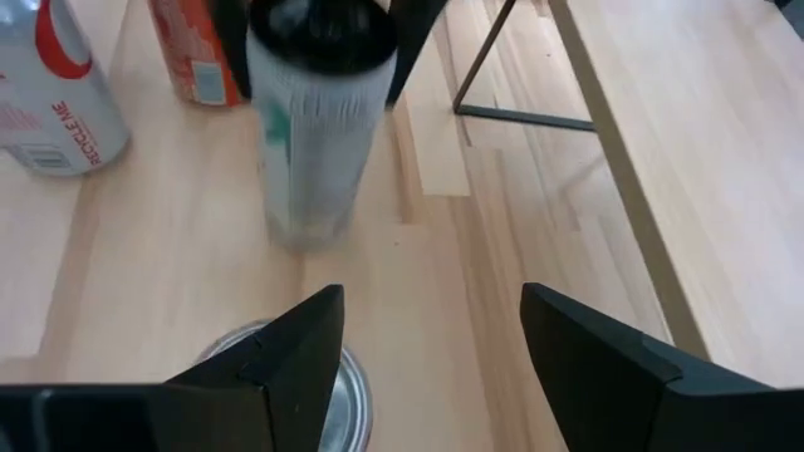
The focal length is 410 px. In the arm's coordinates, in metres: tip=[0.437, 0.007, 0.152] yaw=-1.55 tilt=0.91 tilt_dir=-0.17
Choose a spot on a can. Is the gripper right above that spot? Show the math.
Can: pixel (65, 133)
Going straight down, the gripper lands at: (353, 389)
Offset right in the picture ≈ -0.175 m
Offset up in the picture ≈ 0.118 m
Picture right, in the arm's axes = (cos(yaw), sin(yaw)) = (cos(-1.55), sin(-1.55)) = (0.021, -1.000)
Picture up, in the arm's axes = (-sin(yaw), cos(yaw)) = (1.000, 0.021)
Move = offset right × picture right + offset up × picture up = -0.175 × (0.021, -1.000) + 0.118 × (1.000, 0.021) = (0.114, 0.177) m
Goal = tip + move = (0.437, 0.007) + (0.114, 0.177) = (0.551, 0.184) m
Length of the move = √(0.114² + 0.177²) = 0.211 m
Lined up (within 0.02 m)? 0.211 ≥ 0.02, so no
